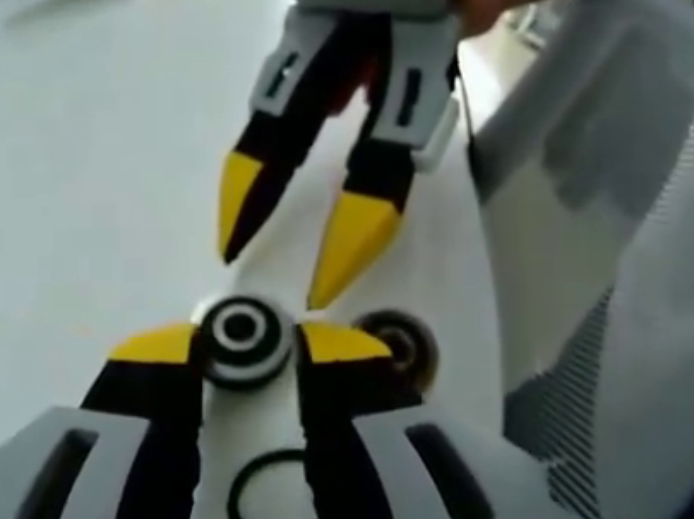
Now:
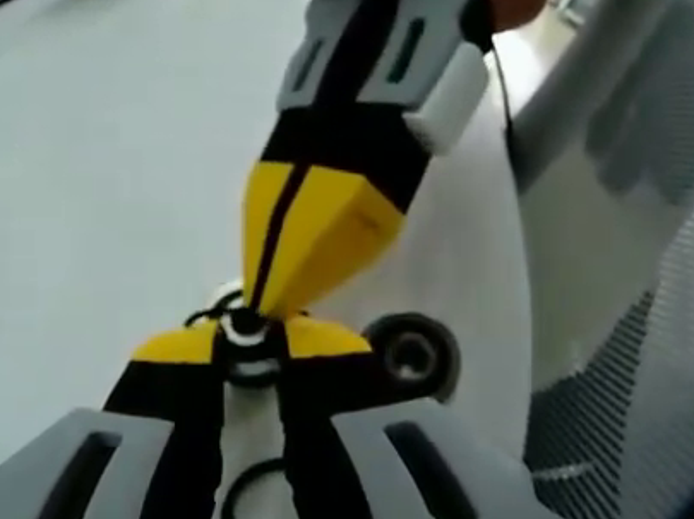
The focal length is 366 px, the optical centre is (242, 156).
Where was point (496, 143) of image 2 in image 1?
[460, 158]
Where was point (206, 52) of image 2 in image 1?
[176, 64]
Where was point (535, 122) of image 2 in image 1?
[496, 139]
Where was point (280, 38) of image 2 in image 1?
[248, 53]
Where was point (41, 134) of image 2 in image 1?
[11, 138]
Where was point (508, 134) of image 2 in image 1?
[470, 149]
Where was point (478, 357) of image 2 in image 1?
[453, 351]
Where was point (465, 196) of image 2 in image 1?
[431, 204]
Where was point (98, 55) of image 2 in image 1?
[68, 63]
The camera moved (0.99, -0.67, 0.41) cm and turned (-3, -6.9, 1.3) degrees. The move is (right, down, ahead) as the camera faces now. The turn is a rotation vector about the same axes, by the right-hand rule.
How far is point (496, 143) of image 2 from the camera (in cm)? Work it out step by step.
In image 1: (460, 158)
Lens distortion: too large to triangulate
Estimated depth ≈ 20.4 cm
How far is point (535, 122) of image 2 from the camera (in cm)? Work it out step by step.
In image 1: (496, 139)
Lens distortion: too large to triangulate
Estimated depth ≈ 19.0 cm
